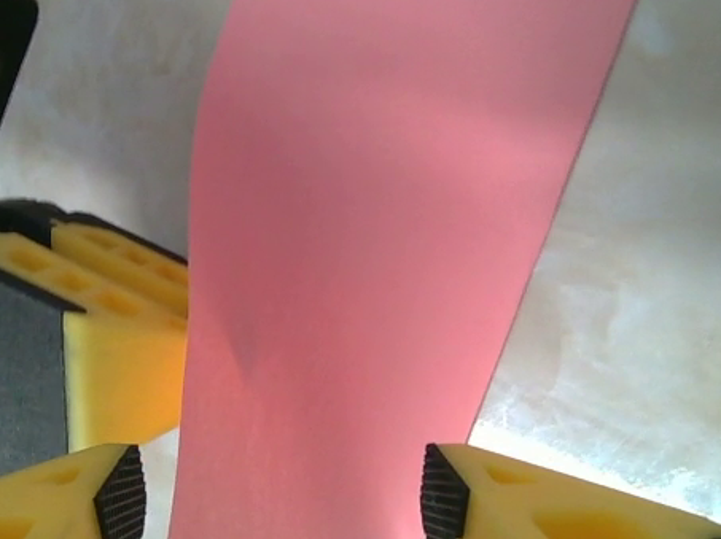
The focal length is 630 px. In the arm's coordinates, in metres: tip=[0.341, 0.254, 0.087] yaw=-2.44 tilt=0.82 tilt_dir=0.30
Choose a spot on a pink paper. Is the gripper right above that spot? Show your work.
Pink paper: at (424, 32)
Spot straight below the gripper: (508, 349)
Gap right in the image ≈ -0.024 m
Gap up in the image ≈ 0.074 m
Image right, in the arm's axes = (cos(yaw), sin(yaw)) = (cos(-2.44), sin(-2.44)) = (-0.764, -0.645)
Image up, in the arm's axes = (-sin(yaw), cos(yaw)) = (0.645, -0.764)
Move = gap right × image right + gap up × image up = -0.024 × (-0.764, -0.645) + 0.074 × (0.645, -0.764) = (0.066, -0.041) m
Target = tip + move = (0.341, 0.254) + (0.066, -0.041) = (0.407, 0.213) m
Length of the move = √(0.066² + (-0.041)²) = 0.078 m
Lined up (within 0.02 m)? 0.078 ≥ 0.02, so no
